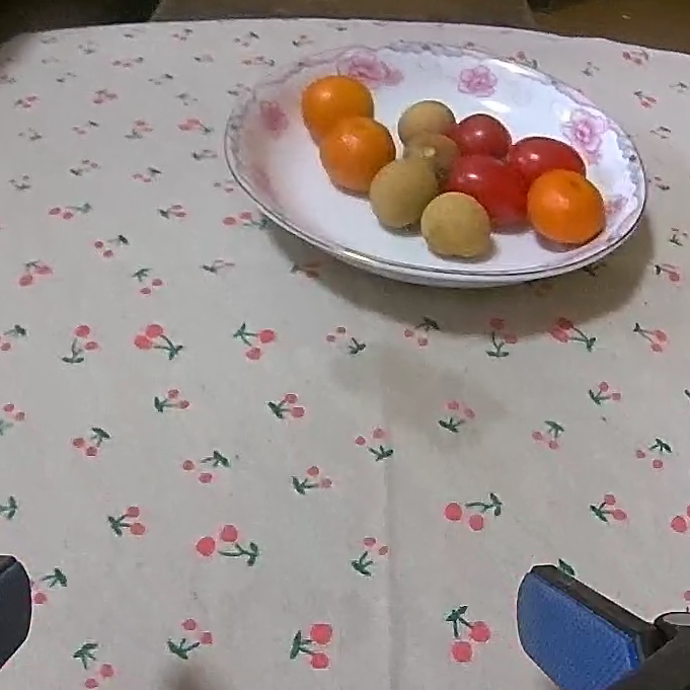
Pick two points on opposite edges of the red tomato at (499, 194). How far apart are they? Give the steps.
True size ≈ 3.7 cm
Edge pixels: (456, 161), (527, 216)
Size in the image = sqrt((527 - 456)^2 + (216 - 161)^2) = 90 px
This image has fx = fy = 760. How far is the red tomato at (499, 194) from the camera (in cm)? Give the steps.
Distance = focal length * true size / size in the image = 760 * 3.7 / 90 = 31.2 cm
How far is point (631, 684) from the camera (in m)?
0.078
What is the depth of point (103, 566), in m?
0.229
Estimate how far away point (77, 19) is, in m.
0.620
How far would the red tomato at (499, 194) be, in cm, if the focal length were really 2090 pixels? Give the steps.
Distance = focal length * true size / size in the image = 2090 * 3.7 / 90 = 85.9 cm
